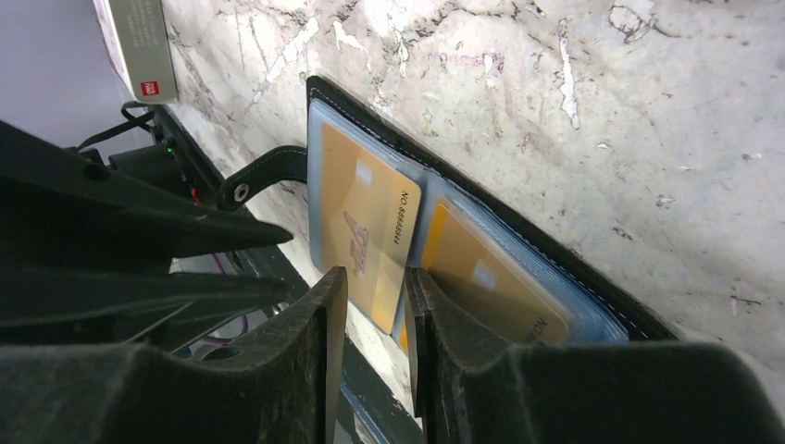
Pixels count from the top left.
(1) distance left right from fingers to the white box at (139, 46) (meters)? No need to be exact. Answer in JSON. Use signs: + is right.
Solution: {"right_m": -0.19}
